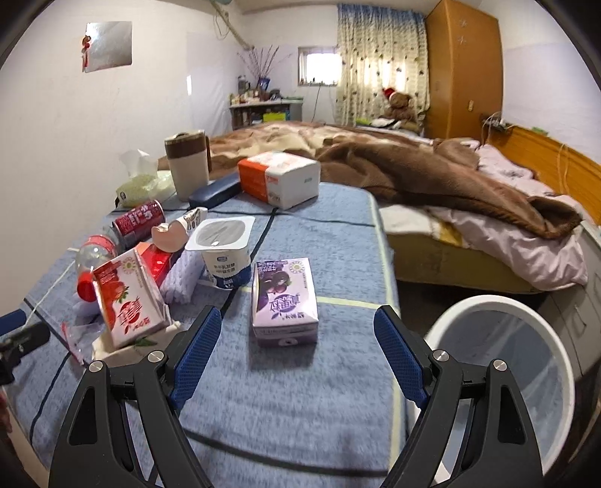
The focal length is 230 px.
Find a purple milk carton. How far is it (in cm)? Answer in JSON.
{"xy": [284, 304], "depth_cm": 17.5}
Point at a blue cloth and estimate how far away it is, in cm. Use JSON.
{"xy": [318, 407], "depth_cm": 13.8}
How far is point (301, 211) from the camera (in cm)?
37.5
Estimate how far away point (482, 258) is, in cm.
49.3
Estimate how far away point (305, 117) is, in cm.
240.9
